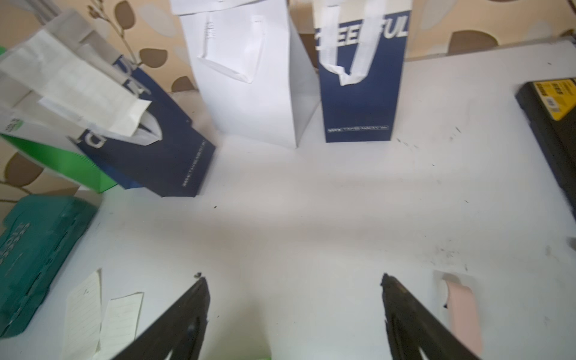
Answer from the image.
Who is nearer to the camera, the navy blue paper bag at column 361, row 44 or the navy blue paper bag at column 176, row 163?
navy blue paper bag at column 361, row 44
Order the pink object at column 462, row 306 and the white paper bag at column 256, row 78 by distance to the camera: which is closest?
pink object
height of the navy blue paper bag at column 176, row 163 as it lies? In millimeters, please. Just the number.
182
